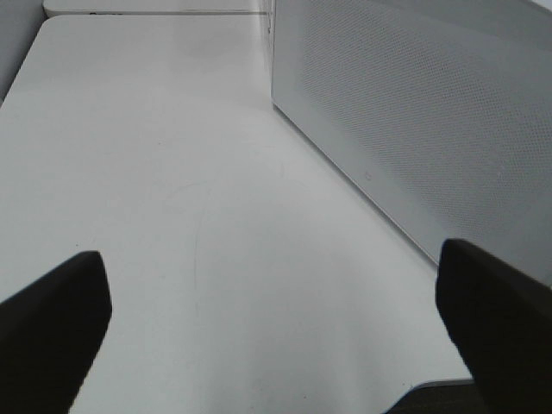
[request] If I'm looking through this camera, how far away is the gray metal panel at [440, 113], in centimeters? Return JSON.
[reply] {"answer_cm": 31.7}
